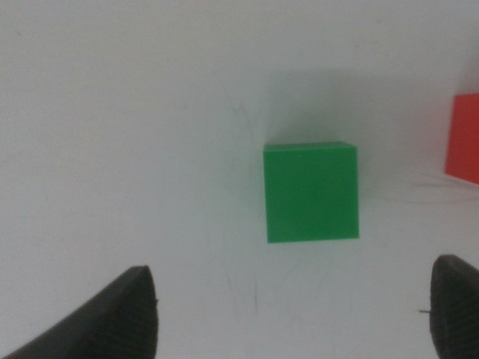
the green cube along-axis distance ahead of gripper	0.12 m
